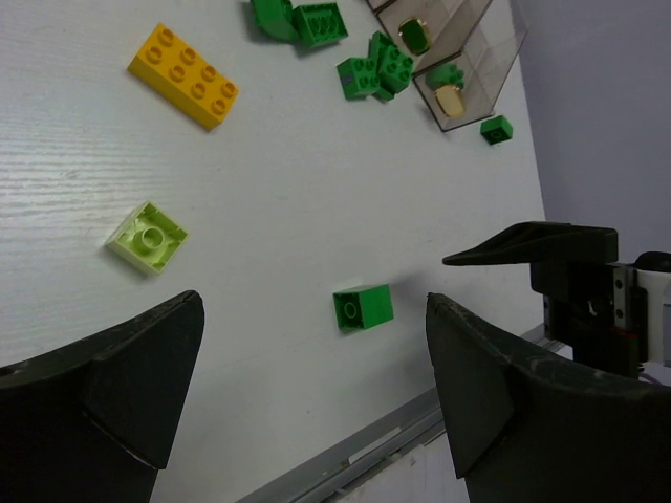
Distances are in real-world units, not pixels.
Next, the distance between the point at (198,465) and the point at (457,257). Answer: About 9.6 in
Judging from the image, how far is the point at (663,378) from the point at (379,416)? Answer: About 22.0 in
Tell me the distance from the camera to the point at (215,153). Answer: About 11.6 in
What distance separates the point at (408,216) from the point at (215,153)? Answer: About 8.8 in
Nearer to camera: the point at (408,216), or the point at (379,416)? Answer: The point at (379,416)
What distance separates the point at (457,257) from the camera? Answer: About 13.2 in
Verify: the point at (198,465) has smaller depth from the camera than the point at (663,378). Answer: Yes
